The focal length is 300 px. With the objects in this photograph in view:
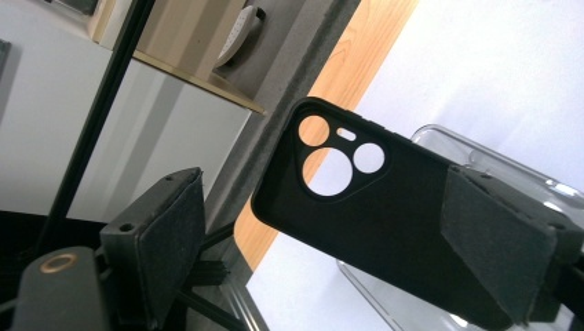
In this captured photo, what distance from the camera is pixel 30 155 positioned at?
1025 mm

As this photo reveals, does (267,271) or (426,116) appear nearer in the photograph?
(426,116)

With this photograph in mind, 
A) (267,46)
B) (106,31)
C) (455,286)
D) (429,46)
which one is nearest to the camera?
(455,286)

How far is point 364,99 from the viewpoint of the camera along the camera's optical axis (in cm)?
28.7

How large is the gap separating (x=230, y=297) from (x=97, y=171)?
0.78 metres

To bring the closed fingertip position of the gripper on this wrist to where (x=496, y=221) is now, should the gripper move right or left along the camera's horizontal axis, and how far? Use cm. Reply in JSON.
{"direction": "right", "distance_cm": 4.1}

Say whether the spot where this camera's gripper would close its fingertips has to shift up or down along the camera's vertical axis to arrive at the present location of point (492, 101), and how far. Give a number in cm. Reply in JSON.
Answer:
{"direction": "up", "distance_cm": 5.2}

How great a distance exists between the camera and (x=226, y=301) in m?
1.36

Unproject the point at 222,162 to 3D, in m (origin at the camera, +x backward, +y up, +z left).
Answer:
(-1.454, 0.013, 0.336)

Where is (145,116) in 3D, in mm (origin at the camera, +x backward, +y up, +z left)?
(-1162, 189, 572)

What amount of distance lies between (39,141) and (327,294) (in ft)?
3.90

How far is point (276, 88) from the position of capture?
4.727 feet

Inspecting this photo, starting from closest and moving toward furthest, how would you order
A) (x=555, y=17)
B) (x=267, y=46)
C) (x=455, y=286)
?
(x=455, y=286) → (x=555, y=17) → (x=267, y=46)

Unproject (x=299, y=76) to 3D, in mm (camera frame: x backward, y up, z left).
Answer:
(-1344, 397, -37)

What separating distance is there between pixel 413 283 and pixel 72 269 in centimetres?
17.0

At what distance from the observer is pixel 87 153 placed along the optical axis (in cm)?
86.1

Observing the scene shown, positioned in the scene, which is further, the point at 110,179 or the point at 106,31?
the point at 110,179

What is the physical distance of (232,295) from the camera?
1346mm

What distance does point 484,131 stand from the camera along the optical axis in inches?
8.24

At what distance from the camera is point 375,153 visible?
0.27 meters

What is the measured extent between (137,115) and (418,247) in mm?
1205

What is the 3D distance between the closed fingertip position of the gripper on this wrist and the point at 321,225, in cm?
7.1

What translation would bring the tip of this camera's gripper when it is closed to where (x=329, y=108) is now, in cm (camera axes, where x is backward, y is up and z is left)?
(-4.9, 3.7, -1.0)

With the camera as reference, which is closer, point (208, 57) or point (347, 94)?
point (347, 94)

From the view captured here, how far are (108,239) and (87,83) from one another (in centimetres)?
118.3

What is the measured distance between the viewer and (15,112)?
0.94 m

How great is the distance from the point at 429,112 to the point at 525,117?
0.06m
